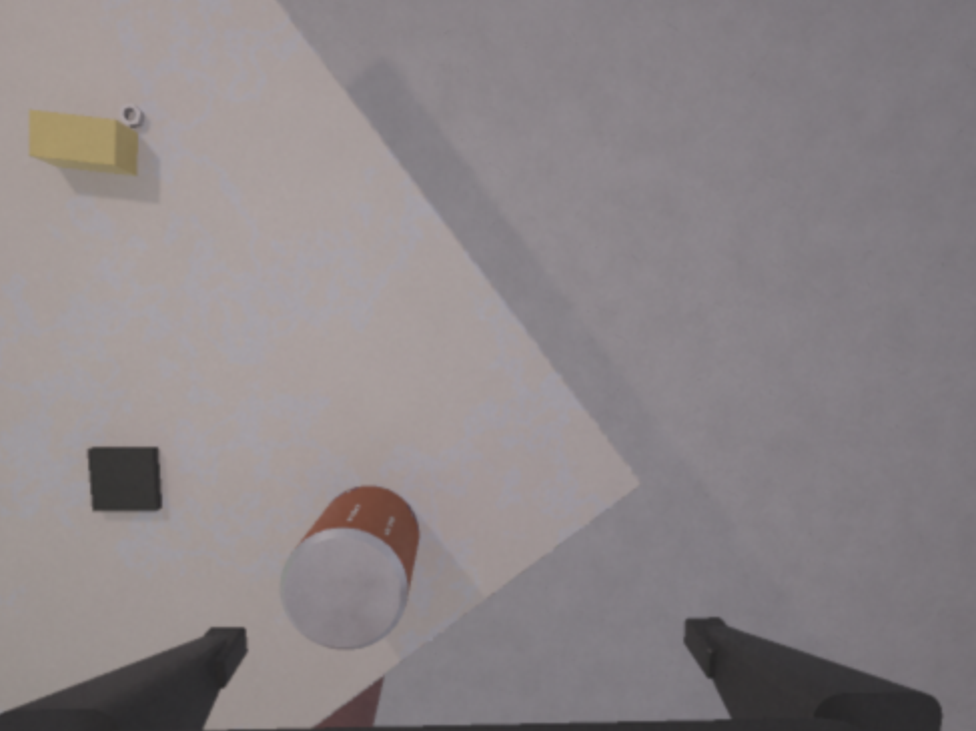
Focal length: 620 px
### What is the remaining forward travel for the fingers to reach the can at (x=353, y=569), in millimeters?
197 mm

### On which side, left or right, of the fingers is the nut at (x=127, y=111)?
left

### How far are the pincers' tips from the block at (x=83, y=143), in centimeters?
41.7 cm

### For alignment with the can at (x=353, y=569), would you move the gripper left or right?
left

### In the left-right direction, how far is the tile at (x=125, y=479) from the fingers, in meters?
left by 0.242 m

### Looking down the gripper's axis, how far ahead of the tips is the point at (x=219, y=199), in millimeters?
314 mm

